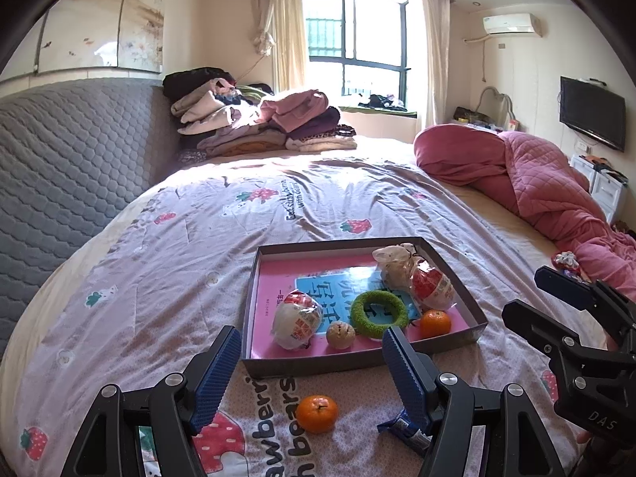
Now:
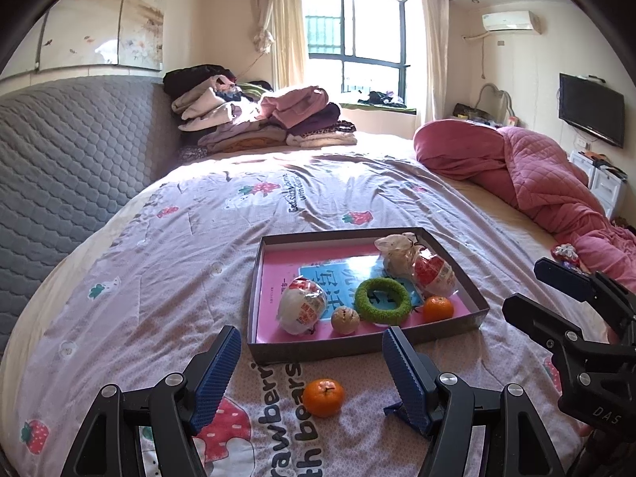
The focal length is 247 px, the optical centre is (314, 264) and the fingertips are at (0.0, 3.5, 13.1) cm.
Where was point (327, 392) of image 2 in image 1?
[320, 410]
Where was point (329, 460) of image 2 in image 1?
[322, 475]
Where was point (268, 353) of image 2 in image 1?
[263, 368]
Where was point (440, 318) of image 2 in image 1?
[437, 334]
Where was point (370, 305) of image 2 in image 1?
[366, 319]
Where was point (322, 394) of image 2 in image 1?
[316, 411]
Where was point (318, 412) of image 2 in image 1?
[312, 428]
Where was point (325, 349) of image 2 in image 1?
[320, 365]
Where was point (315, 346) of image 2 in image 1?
[310, 362]
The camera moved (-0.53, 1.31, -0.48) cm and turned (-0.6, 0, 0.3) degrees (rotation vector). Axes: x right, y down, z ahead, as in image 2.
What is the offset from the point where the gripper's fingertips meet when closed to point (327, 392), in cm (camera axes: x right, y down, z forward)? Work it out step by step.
Match in image 1: (320, 410)
Lens distortion: too large to triangulate
Estimated depth ≈ 19.8 cm
Right of the camera ≈ 1.2 cm
Down from the camera ≈ 11.4 cm
Offset = (right, down, depth) − fingertips = (1.2, 11.4, 19.8) − (0.0, 3.5, 13.1) = (1.2, 7.9, 6.7) cm
Between the fingers? no
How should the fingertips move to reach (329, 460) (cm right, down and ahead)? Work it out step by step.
Match in image 1: (322, 475)
Lens distortion: too large to triangulate
Estimated depth ≈ 16.6 cm
Right of the camera ≈ 1.4 cm
Down from the camera ≈ 17.1 cm
Offset = (right, down, depth) − fingertips = (1.4, 17.1, 16.6) − (0.0, 3.5, 13.1) = (1.4, 13.6, 3.5) cm
Between the fingers? no
